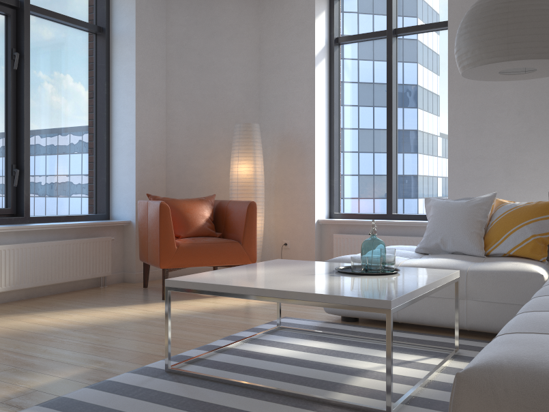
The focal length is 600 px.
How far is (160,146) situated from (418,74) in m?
2.67

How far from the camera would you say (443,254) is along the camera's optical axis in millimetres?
4206

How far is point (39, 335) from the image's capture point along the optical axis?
358cm

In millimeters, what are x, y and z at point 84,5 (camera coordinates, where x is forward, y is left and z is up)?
(5771, 1843, 1946)

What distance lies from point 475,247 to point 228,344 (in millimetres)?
1858

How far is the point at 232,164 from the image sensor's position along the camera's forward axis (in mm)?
5906

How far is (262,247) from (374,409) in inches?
162

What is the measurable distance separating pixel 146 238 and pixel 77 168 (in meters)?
1.15

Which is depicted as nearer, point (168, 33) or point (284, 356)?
point (284, 356)

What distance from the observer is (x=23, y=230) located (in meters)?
4.82

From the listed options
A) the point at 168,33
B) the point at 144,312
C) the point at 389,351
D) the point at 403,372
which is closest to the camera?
the point at 389,351

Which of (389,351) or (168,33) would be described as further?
(168,33)

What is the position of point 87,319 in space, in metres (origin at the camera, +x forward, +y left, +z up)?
(4.05, 1.27, -0.77)

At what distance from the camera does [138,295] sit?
5080 millimetres

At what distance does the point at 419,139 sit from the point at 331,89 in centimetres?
106

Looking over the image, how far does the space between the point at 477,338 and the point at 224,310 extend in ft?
5.76

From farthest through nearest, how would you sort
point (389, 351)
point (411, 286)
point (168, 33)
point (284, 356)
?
point (168, 33)
point (284, 356)
point (411, 286)
point (389, 351)

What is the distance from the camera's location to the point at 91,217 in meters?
5.71

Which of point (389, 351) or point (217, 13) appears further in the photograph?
point (217, 13)

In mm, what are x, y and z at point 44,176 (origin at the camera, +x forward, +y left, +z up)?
(5379, 2079, 268)

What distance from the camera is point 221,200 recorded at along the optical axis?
18.6ft

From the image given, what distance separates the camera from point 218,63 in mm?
6269

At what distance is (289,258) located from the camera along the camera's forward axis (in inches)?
246
